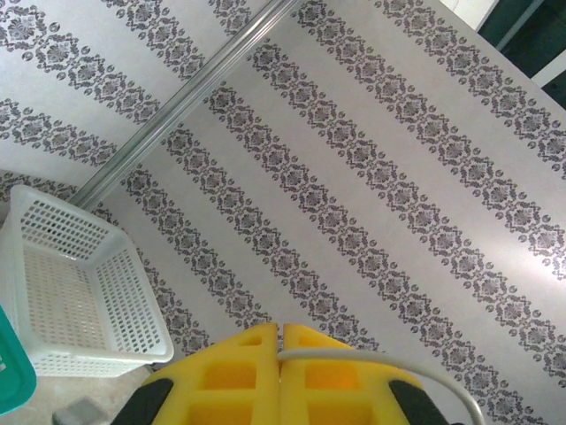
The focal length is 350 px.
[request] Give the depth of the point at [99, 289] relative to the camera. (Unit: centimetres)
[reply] The depth is 72cm.
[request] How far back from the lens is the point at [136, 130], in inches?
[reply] Estimated at 30in.
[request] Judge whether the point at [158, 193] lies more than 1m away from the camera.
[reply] Nope
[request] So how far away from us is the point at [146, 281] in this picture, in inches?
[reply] Its depth is about 28in.
